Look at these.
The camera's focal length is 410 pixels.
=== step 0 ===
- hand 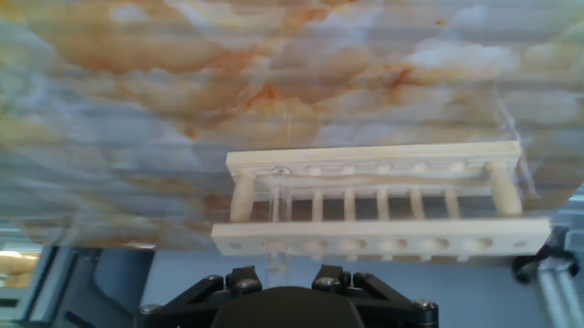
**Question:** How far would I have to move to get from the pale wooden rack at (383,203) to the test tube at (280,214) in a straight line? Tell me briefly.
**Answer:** Somewhere around 0.089 metres.

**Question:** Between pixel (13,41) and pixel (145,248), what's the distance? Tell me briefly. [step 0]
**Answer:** Looks like 0.313 metres.

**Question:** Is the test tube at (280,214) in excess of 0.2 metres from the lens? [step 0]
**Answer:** Yes.

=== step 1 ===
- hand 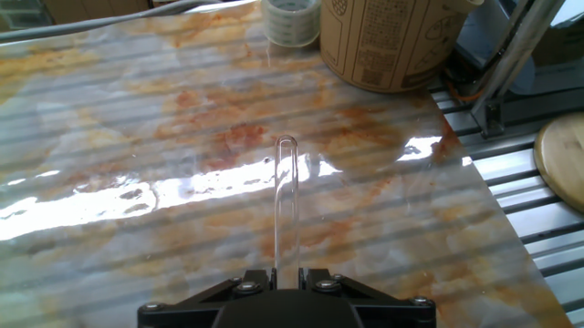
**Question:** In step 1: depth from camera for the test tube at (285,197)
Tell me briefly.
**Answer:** Estimated at 0.500 metres.

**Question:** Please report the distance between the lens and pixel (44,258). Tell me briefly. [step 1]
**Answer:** Maybe 0.458 metres.

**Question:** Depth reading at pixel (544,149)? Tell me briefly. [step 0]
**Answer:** 0.326 metres, roughly.

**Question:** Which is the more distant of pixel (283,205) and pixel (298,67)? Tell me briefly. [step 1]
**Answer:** Pixel (298,67).

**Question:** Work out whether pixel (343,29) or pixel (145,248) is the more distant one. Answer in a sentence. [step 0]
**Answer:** Pixel (145,248) is the more distant one.

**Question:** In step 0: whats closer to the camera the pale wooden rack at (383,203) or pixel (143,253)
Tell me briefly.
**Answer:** the pale wooden rack at (383,203)

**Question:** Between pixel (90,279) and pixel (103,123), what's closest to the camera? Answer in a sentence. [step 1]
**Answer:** That would be pixel (90,279).

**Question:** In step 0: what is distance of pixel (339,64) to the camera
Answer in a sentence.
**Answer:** It's roughly 0.270 metres from the lens.

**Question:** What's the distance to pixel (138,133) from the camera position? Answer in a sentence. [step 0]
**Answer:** It's about 0.338 metres away.

